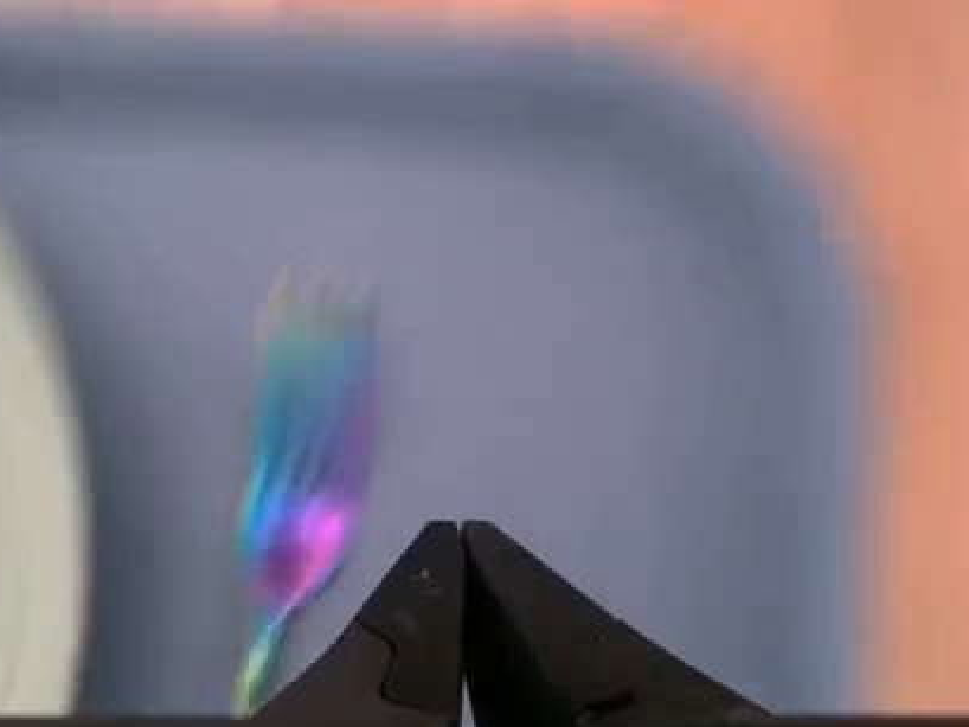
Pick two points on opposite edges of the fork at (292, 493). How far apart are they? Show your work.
Real size ≈ 2.5 cm
Endpoints: (245, 488), (355, 500)
Apparent size = √((355 − 245)² + (500 − 488)²) = 111 px
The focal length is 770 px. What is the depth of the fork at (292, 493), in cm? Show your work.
Depth = focal length × real size / apparent size = 770 × 2.5 / 111 = 17.3 cm
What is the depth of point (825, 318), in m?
0.168
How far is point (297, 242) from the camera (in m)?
0.187
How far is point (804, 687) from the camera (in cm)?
15.3
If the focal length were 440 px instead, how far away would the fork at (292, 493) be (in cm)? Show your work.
Depth = focal length × real size / apparent size = 440 × 2.5 / 111 = 9.9 cm
